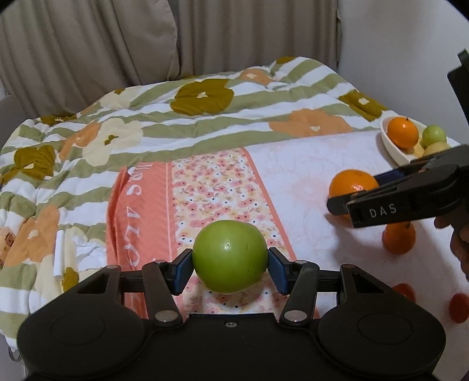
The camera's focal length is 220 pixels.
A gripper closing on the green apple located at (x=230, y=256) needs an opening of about 4.8 centimetres.
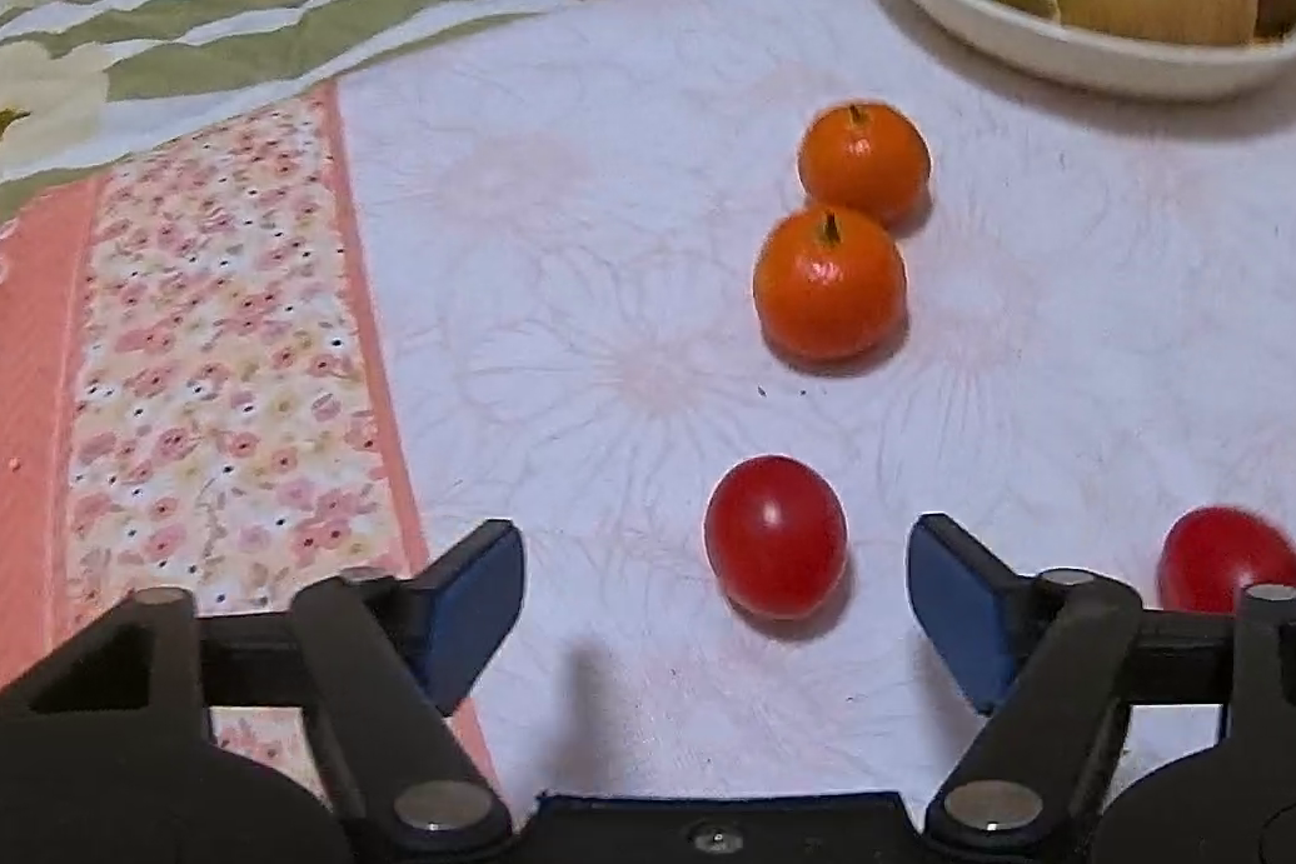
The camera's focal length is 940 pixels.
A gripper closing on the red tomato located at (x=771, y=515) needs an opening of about 2.9 centimetres.
